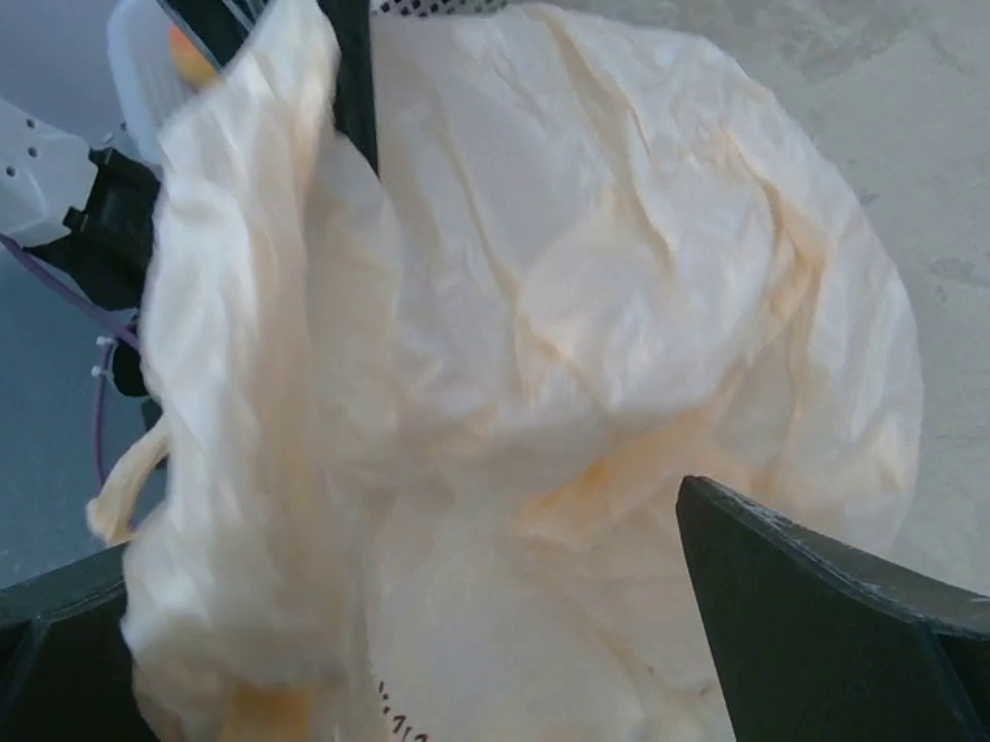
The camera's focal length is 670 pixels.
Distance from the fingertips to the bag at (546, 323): 4.1 centimeters.
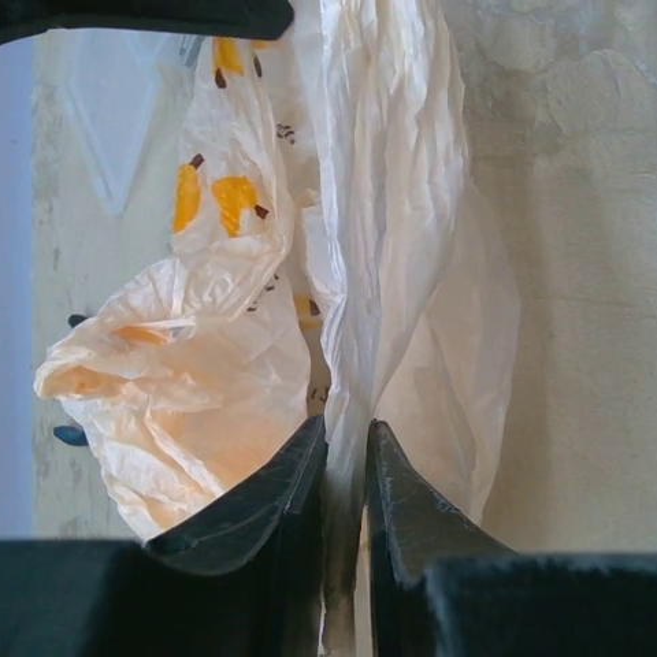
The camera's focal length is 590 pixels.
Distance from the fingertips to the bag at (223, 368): 10.1 centimeters.
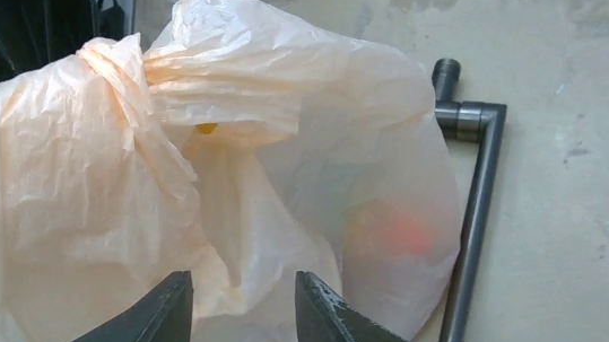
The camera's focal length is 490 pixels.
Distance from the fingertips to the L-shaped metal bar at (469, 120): 26.1 centimeters.
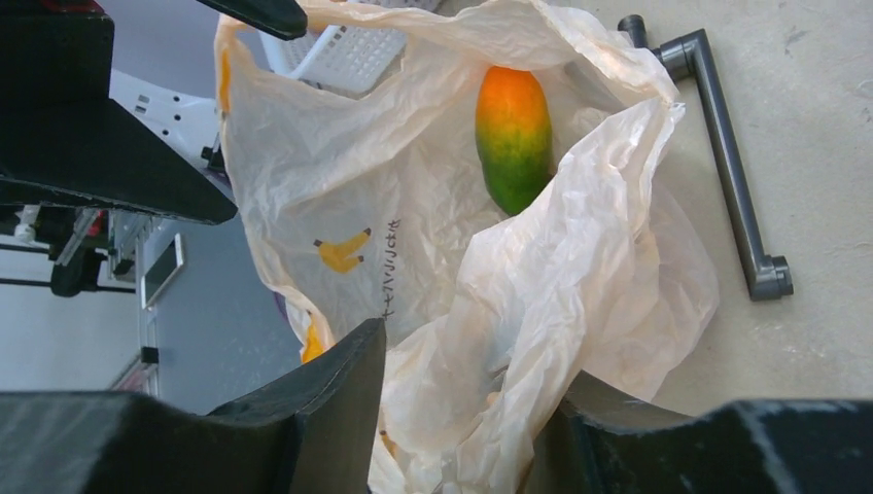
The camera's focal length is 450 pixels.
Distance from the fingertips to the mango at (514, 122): 21.1 centimeters.
